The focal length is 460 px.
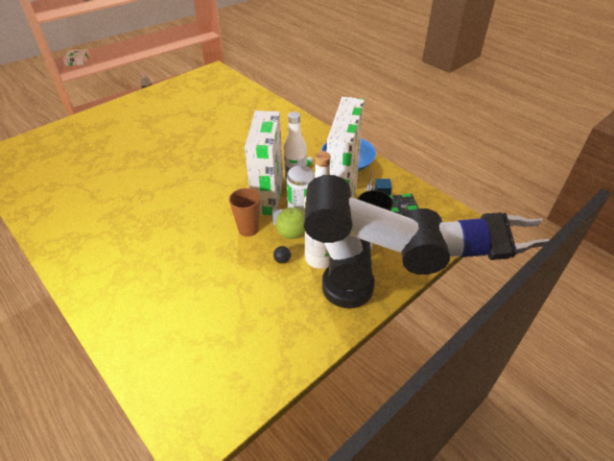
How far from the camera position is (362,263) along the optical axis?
36.60 inches

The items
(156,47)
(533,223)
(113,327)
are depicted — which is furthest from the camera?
(156,47)

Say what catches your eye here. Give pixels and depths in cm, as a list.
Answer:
- bottle (294, 145): 118.5 cm
- box (265, 159): 110.1 cm
- cup (246, 215): 111.1 cm
- ball (282, 254): 108.2 cm

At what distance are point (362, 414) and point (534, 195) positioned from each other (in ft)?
4.897

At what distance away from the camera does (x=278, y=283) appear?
3.509 ft

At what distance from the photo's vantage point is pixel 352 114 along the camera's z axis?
1.037m

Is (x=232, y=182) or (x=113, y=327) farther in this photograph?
(x=232, y=182)

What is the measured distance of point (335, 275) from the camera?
0.951m

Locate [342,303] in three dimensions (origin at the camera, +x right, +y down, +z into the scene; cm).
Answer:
(7.8, 16.0, 100.6)

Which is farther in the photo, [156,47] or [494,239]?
[156,47]

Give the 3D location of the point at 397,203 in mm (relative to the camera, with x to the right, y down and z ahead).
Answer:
(240, -72, 1220)

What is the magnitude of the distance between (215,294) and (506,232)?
0.629 meters

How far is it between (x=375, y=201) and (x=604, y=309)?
51.73 inches

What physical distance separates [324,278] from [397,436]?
381mm

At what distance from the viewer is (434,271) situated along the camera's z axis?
0.904 metres

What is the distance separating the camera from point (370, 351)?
68.67 inches

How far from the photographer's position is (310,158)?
4.496 ft

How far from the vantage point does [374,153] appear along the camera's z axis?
4.422 feet
